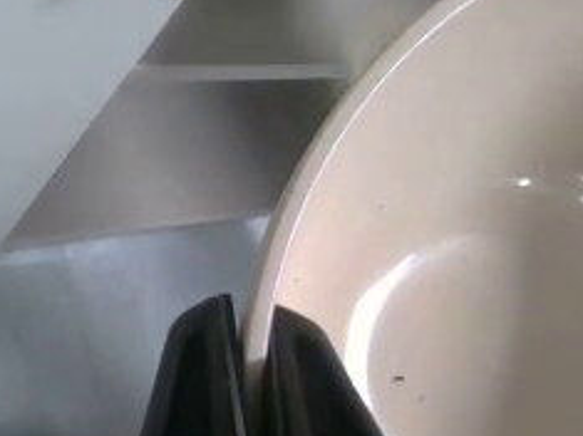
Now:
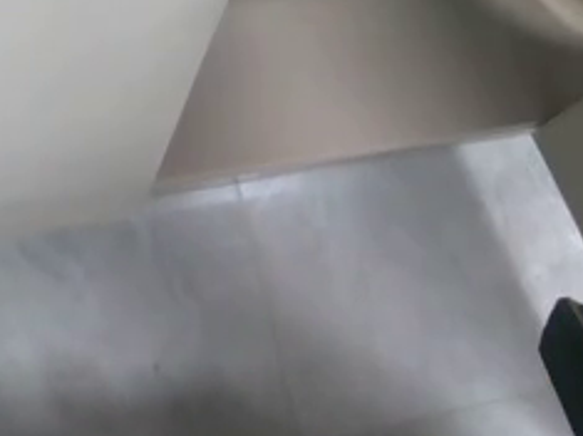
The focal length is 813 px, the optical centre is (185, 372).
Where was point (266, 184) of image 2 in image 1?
[88, 246]
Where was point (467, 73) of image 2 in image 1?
[261, 160]
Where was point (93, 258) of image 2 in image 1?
out of view
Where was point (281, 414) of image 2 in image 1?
out of view
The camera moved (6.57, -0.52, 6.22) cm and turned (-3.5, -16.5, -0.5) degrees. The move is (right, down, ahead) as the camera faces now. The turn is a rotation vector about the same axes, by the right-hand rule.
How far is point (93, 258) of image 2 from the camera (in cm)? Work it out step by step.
Match in image 1: out of view, so can't triangulate
Depth ~ 74.4 cm
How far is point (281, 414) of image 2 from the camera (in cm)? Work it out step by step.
Match in image 1: out of view, so can't triangulate
Depth ~ 76.4 cm
